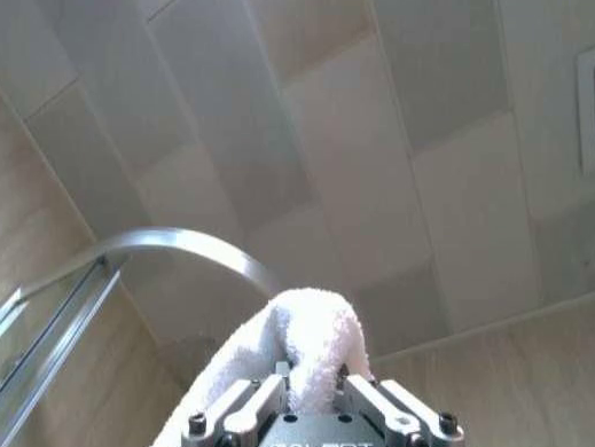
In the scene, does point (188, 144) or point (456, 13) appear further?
point (188, 144)

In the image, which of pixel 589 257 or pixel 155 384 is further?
pixel 155 384

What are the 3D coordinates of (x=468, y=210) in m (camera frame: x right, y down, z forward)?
(0.568, -0.032, 1.253)

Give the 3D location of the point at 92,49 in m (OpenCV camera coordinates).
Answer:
(-0.672, -0.425, 1.224)

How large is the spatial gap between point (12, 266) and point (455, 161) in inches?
58.14

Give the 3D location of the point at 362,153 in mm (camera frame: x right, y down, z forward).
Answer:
(212, -171, 1231)

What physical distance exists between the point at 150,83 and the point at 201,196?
330 millimetres

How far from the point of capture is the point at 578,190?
3.874 ft

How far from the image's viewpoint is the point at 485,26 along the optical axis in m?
1.053

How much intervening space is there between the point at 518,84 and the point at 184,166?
1.078 metres

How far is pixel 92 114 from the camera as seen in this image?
130.8 cm

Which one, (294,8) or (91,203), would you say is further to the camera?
(91,203)

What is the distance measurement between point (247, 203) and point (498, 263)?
2.952ft

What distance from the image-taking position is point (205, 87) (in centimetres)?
122.2

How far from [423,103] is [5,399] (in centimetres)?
117.3

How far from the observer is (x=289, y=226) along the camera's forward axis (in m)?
1.366

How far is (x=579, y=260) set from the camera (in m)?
1.266

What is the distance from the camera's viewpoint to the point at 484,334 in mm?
1415

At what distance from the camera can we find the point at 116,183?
4.598 feet

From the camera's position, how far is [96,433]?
129.0cm

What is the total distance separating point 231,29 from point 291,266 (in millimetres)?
656
